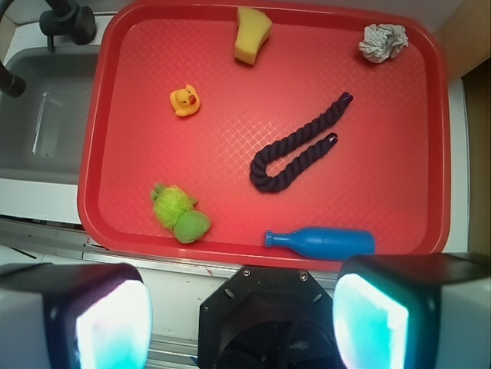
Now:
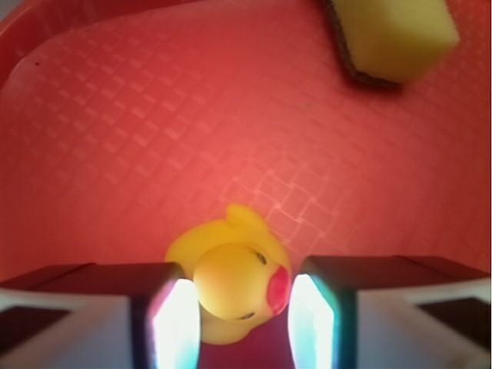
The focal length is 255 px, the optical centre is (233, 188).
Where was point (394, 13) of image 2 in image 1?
[241, 44]
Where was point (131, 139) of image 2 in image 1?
[167, 63]
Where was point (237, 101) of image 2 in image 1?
[202, 59]
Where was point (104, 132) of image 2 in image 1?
[160, 59]
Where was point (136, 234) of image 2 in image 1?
[163, 90]
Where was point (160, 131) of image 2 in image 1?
[176, 63]
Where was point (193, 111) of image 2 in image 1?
[188, 59]
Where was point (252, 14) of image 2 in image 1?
[217, 30]
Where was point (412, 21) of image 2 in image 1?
[245, 47]
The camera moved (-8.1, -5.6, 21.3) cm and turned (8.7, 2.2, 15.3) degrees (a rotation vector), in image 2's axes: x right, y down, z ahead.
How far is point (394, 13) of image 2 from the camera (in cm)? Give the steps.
In image 1: (241, 44)
Lens distortion: too large to triangulate
Estimated depth ≈ 6.5 cm
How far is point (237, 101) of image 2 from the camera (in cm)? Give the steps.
In image 1: (202, 59)
Lens distortion: small
Corrected for the turn = (202, 59) rotated by (-8.7, -2.2, -15.3) degrees = (168, 116)
Shift in x = 168 - 237 = -69 px
Pixels from centre = 168 - 233 = -65 px
Depth = (focal length · move right - pixels from centre · move ahead) / shift = (255 · (-8.1) - (-65) · 21.3) / (-69) = (-2065.5 - (-1384.5)) / (-69) = -681 / (-69) = 9.9 cm
